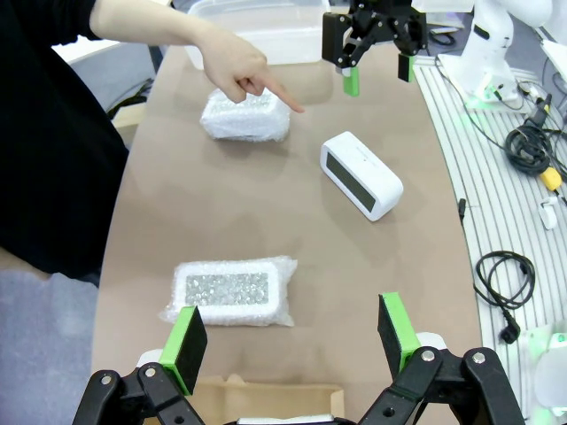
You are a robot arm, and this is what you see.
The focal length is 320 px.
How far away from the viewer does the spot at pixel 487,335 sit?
Depth: 51.2 centimeters.
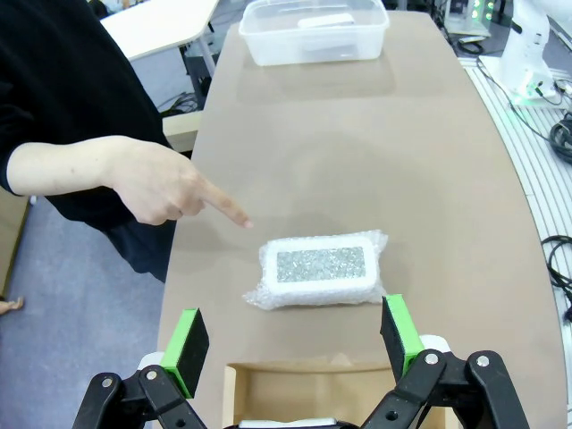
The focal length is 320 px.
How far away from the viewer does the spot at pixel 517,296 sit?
Depth: 38.3 centimeters.
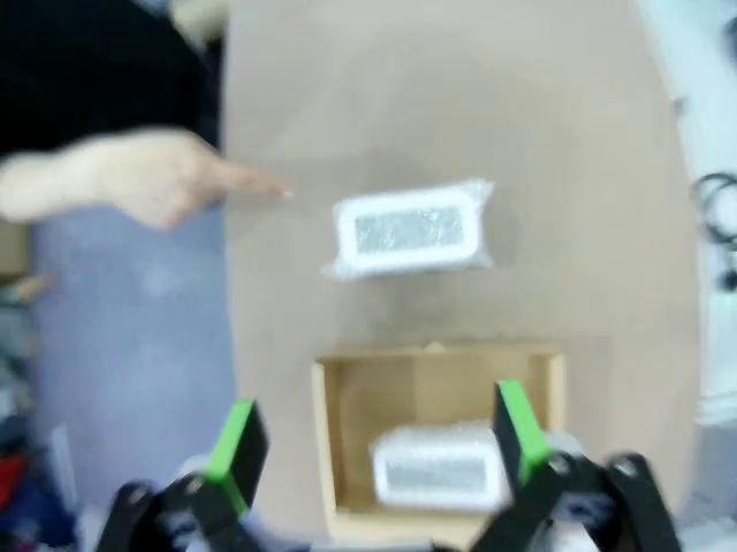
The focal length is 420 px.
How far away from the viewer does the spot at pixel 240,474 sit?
Depth: 11.4 centimeters.
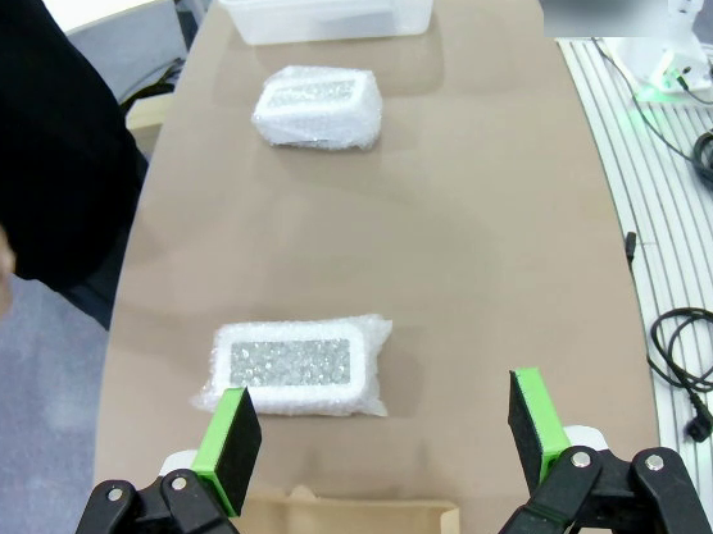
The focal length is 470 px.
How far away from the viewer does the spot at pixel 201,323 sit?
Depth: 49.0 centimeters.
